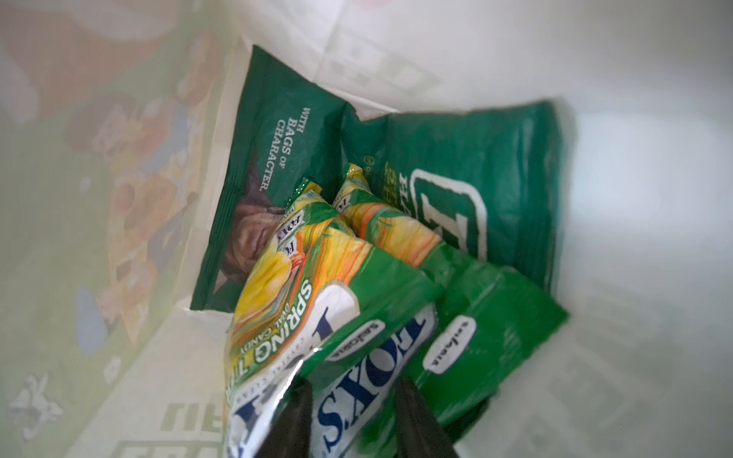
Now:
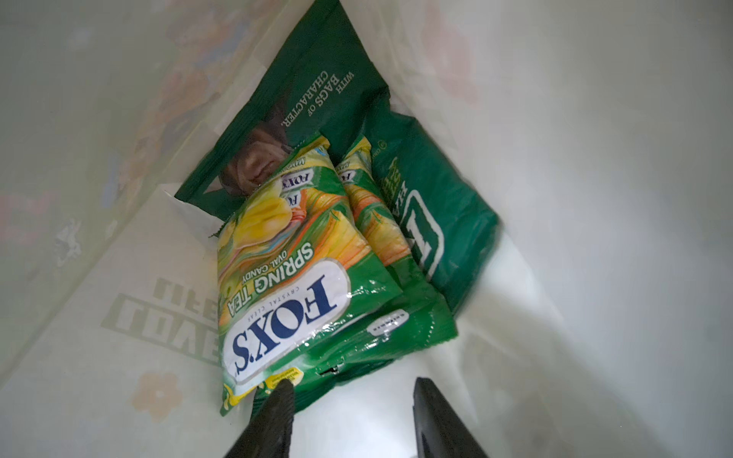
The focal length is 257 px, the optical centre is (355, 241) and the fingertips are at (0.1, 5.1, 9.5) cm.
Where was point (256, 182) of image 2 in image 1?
[256, 257]
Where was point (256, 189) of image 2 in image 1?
[256, 262]
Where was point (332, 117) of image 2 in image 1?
[306, 159]
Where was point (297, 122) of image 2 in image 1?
[274, 180]
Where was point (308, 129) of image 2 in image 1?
[288, 182]
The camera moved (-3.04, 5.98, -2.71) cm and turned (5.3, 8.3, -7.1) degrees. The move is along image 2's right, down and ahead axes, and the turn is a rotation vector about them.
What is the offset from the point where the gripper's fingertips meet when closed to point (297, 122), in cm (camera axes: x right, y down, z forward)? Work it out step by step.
Same point in image 1: (274, 180)
Lens distortion: small
Corrected for the turn = (274, 180) rotated by (-5.3, -8.3, 7.1) degrees = (240, 190)
Shift in y = 190 − 122 = 68 px
Pixels from centre = 190 − 241 = -51 px
Depth = (focal length × move down − pixels from centre × move ahead) / shift = (257 × 5.98 − (-51) × (-2.71)) / 68 = (1536.86 − 138.21) / 68 = 1398.65 / 68 = 20.6 cm
Right of the camera ≈ -4.7 cm
Down from the camera ≈ -8.9 cm
From the fingertips = (right, down, depth) − fingertips = (-4.7, -8.9, 20.6) − (0.1, 5.1, 9.5) = (-4.8, -14.0, 11.1) cm
Between the fingers? no
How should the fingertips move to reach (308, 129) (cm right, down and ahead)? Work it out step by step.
Same point in image 1: (288, 182)
Lens distortion: small
Corrected for the turn = (288, 182) rotated by (-5.3, -8.3, 7.1) degrees = (255, 194)
Shift in y = 194 − 129 = 65 px
Pixels from centre = 194 − 241 = -47 px
Depth = (focal length × move down − pixels from centre × move ahead) / shift = (257 × 5.98 − (-47) × (-2.71)) / 65 = (1536.86 − 127.37) / 65 = 1409.49 / 65 = 21.7 cm
Right of the camera ≈ -4.0 cm
Down from the camera ≈ -8.8 cm
From the fingertips = (right, down, depth) − fingertips = (-4.0, -8.8, 21.7) − (0.1, 5.1, 9.5) = (-4.1, -13.9, 12.2) cm
Between the fingers? no
